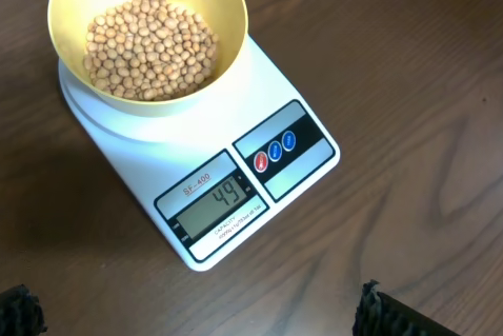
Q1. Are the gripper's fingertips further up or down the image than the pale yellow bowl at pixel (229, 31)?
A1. Down

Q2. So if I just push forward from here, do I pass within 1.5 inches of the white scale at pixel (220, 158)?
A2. Yep

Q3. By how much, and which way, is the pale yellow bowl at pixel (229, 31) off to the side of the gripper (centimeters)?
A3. Right by 1.8 centimeters

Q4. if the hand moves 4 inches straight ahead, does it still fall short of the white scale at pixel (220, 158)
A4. Yep

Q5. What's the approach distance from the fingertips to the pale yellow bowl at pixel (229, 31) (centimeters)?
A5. ~17.7 centimeters

